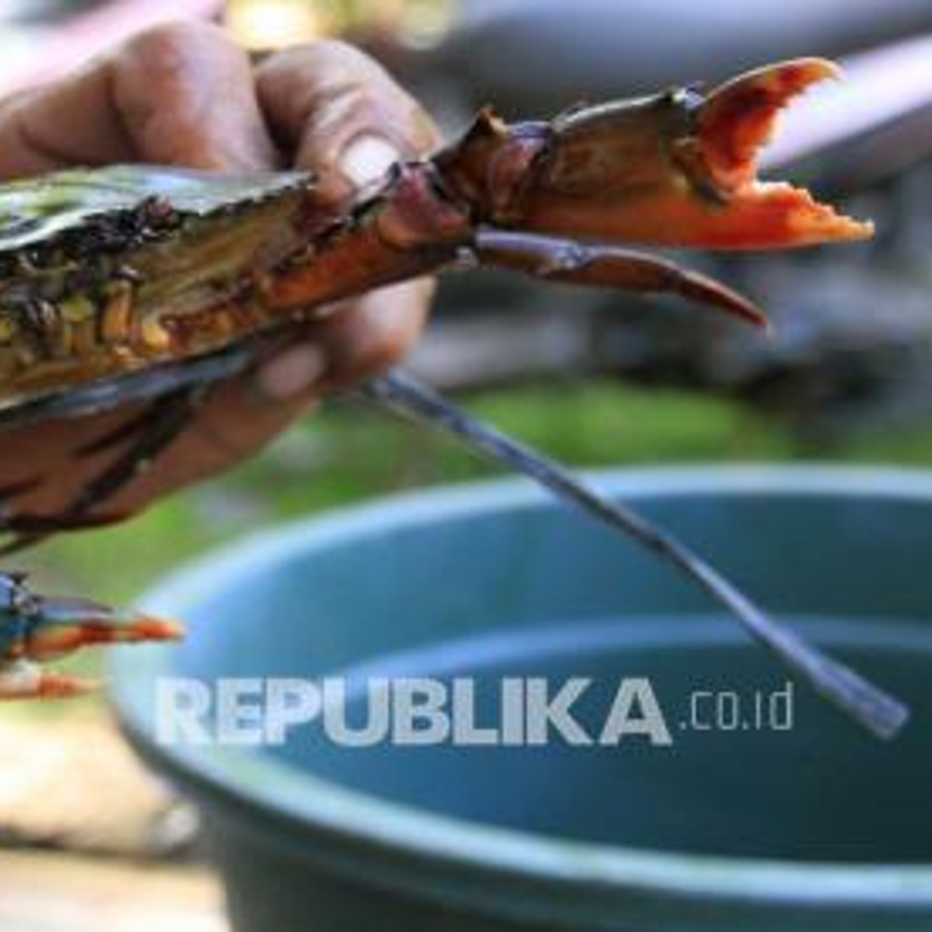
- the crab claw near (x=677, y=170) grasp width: 2.4cm
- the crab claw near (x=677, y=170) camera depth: 50.8cm
